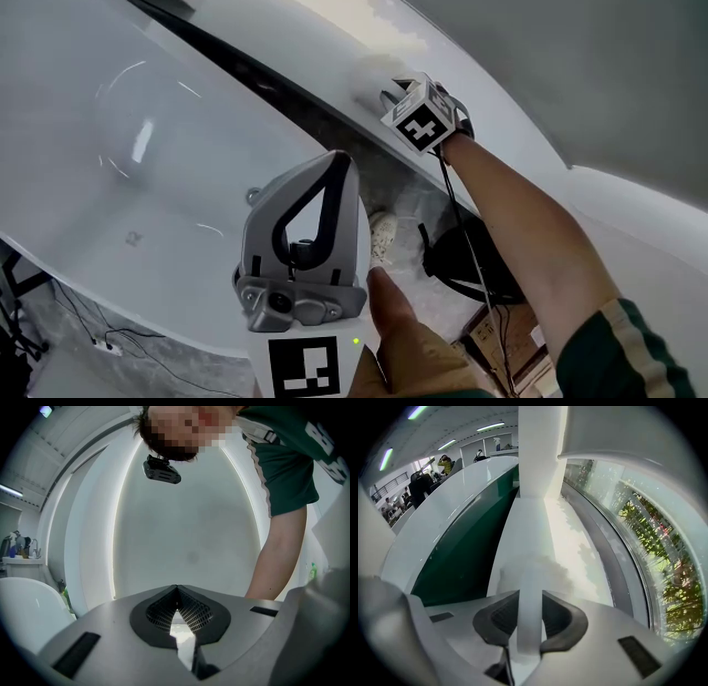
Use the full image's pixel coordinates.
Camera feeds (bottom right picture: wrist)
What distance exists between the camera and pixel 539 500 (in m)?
0.344

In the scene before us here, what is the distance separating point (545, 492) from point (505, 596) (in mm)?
404

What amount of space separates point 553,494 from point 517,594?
1.344 ft

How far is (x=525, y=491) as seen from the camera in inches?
12.87

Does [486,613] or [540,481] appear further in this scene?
[540,481]

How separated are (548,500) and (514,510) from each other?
0.568ft

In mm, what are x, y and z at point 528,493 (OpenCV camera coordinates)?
(-27, -250, 335)

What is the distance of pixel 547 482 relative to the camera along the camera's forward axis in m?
0.299

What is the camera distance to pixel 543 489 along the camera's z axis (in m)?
0.322

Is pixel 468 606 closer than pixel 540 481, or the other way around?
pixel 468 606

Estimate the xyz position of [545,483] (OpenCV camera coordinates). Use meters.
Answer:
(0.047, -0.278, 0.301)

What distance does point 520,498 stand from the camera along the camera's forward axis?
0.351m

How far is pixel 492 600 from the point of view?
0.220 feet

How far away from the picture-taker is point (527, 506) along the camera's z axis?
1.016 ft

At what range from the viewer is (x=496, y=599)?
0.235ft

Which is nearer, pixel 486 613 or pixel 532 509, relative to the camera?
pixel 486 613

